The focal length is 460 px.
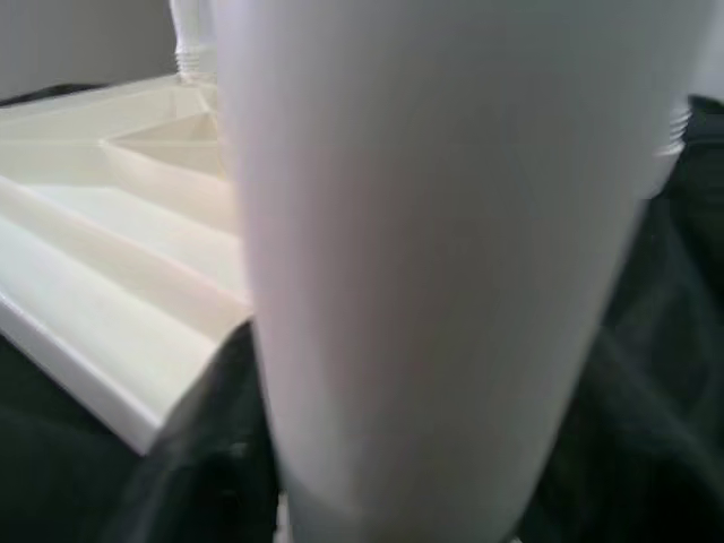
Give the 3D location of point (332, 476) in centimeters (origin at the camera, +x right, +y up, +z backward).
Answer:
(-0.4, -2.7, -5.7)

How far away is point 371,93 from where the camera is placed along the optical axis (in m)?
0.045

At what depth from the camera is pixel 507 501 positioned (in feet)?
0.194

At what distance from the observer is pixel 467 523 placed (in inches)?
2.30

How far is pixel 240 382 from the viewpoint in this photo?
0.063 meters

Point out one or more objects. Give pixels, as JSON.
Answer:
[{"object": "leg", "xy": [431, 259]}]

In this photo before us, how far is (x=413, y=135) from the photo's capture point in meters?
0.046

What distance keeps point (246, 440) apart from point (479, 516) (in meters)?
0.031

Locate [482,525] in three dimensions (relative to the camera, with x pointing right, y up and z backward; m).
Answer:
(0.016, -0.034, -0.059)

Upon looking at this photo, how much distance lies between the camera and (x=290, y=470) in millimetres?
60

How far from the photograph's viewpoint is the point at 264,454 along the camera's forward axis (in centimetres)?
5.8

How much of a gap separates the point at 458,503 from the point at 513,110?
4.7 centimetres

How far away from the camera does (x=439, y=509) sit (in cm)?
5.7
